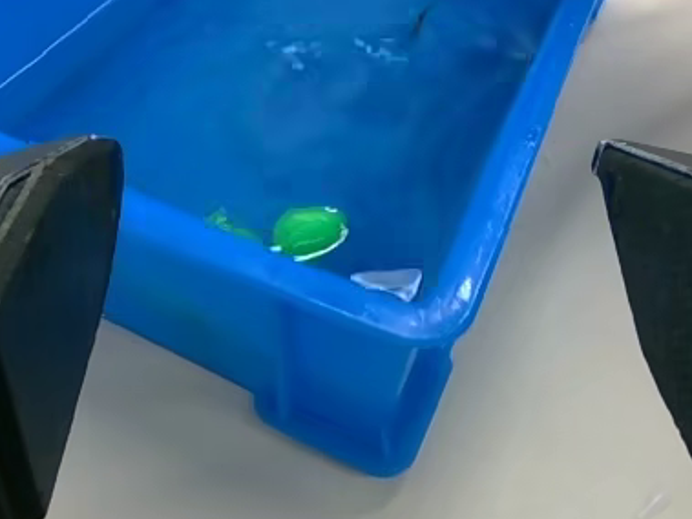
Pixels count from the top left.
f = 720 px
Let me know whether pixel (355, 158) is farther from the camera than 20 centimetres.
yes
Please report the distance between the lens and pixel (223, 249). I need it in centimetres. Spell it out.
sixteen centimetres
Which is nearer to the camera, would you say: pixel (375, 300) or pixel (492, 503)?
pixel (375, 300)
Of pixel (481, 435) and pixel (484, 26), which is a longer way from the camera?
pixel (484, 26)
From the camera, how far is pixel (680, 46)? I need it in centimetres. Spell it out.
thirty-four centimetres
